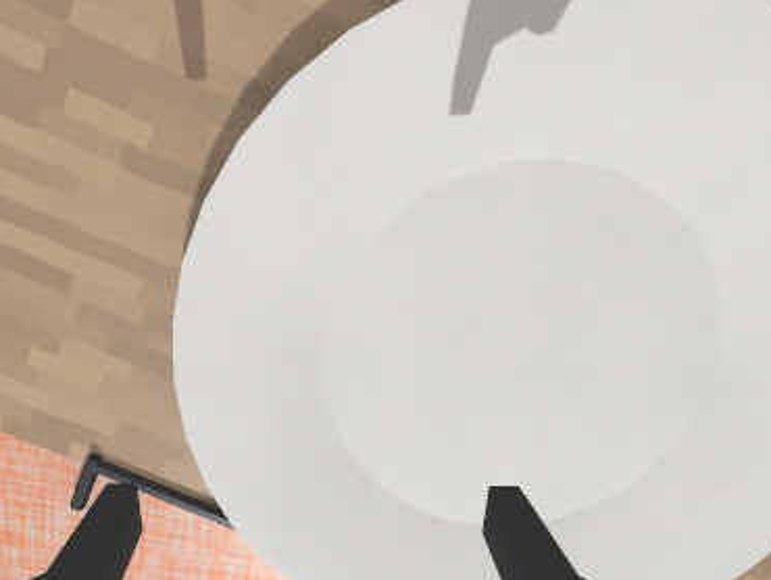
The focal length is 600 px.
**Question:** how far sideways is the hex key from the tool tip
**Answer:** Roughly 7.3 cm to the left for the hex key.

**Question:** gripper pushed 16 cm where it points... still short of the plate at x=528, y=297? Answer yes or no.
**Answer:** no

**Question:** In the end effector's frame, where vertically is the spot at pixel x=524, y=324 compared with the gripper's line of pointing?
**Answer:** Jog 0.4 cm up.

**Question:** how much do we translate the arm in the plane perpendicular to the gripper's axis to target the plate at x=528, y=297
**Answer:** Correction is 8.0 cm to the right and 1.5 cm up.

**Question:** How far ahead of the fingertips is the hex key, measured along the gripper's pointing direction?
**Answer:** I'd say 11.4 cm.

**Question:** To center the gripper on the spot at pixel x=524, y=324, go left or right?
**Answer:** The spot at pixel x=524, y=324? right.

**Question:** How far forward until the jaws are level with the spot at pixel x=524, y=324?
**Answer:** 11.2 cm forward.

